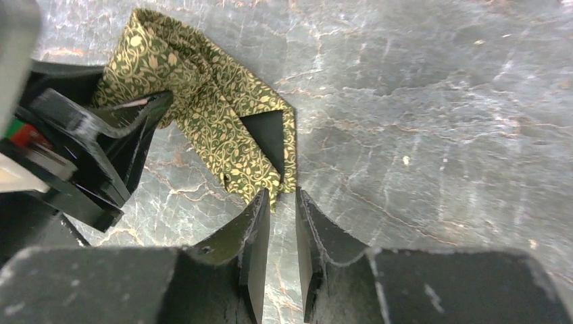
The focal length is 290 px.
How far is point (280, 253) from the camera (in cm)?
20.6
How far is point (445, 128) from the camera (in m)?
0.164
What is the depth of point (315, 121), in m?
0.198
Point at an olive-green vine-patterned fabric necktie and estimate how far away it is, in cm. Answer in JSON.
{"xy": [165, 59], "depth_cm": 17.3}
